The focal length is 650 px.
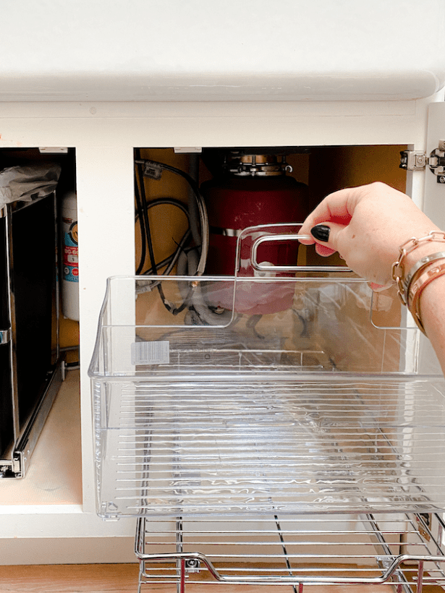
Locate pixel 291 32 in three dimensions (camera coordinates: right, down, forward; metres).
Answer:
(0.08, -0.29, 0.72)

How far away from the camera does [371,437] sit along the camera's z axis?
0.88m

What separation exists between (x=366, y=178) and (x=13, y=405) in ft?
2.16

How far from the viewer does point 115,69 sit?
0.72m

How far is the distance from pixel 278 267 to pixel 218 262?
35 centimetres

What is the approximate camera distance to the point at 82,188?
0.83m

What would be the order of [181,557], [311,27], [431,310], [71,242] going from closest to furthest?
[431,310]
[181,557]
[311,27]
[71,242]

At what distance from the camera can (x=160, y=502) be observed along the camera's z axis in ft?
2.65

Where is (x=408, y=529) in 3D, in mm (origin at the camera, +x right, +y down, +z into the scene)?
(268, 336, 934)

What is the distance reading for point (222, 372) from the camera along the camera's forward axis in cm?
62

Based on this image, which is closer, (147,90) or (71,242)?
(147,90)

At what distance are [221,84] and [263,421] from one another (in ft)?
1.34

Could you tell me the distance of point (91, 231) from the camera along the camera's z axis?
839mm

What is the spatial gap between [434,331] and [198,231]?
0.79 metres

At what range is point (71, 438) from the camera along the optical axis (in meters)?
1.10

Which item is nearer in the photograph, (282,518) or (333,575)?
(282,518)

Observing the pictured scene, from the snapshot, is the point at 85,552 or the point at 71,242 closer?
the point at 85,552

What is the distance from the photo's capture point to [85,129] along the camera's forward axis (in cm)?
82

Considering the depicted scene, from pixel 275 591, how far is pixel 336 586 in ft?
0.31

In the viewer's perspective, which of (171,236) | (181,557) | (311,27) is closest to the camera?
(181,557)

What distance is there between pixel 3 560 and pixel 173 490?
43 cm

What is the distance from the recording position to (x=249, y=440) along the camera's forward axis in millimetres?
708

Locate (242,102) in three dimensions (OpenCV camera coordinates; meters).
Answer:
(0.03, -0.24, 0.81)
